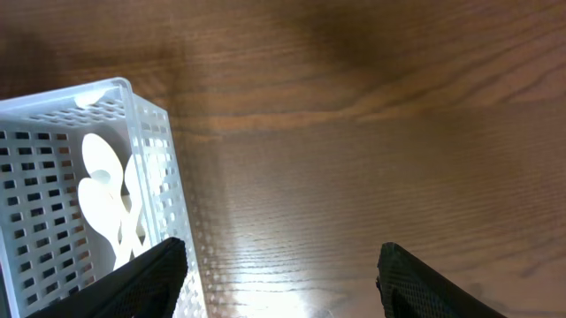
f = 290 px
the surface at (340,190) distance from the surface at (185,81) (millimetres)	195
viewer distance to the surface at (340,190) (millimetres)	294
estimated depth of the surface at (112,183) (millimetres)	290
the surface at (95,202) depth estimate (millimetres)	289
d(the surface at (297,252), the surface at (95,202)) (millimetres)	212
